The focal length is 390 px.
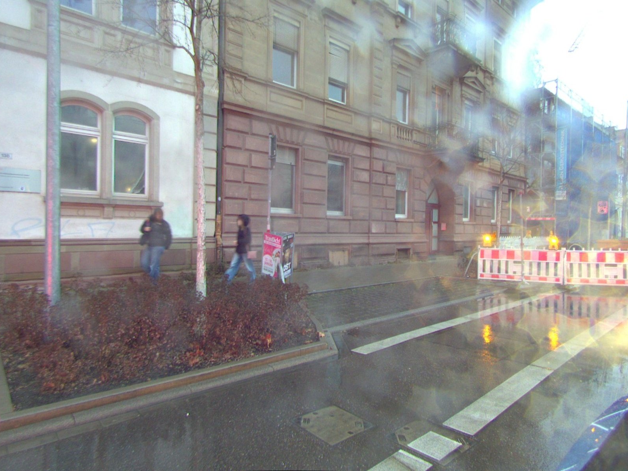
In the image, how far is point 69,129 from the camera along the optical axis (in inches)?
306

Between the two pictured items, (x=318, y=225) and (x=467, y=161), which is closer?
(x=318, y=225)

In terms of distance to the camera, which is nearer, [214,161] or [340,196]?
[214,161]

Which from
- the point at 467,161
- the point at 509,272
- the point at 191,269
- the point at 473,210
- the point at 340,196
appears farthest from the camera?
the point at 473,210

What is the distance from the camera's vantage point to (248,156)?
10.4m

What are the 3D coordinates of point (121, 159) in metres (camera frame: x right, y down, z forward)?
(-4.32, -1.64, 8.50)

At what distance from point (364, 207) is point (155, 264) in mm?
7935

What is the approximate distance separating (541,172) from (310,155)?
65.7 feet

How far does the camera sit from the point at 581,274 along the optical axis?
11.1 metres

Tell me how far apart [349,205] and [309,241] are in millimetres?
2289

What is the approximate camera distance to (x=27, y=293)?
15.5 feet

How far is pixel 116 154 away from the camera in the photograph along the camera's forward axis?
27.6 feet

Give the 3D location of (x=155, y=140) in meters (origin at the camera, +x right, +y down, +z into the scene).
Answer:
(-3.68, -2.12, 8.82)

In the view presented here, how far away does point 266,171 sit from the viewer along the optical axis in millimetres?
10855

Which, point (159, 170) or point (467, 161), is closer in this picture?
point (159, 170)

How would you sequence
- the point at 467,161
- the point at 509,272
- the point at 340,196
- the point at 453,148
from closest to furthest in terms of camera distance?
the point at 509,272 → the point at 340,196 → the point at 453,148 → the point at 467,161

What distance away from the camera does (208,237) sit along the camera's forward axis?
9.73 metres

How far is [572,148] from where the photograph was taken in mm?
24635

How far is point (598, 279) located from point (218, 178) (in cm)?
1046

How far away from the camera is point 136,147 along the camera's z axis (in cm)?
870

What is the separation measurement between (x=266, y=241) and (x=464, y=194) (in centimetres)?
1333

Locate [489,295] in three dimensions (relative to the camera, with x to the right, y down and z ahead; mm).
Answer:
(5111, 1686, 11756)

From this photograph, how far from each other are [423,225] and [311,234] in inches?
243
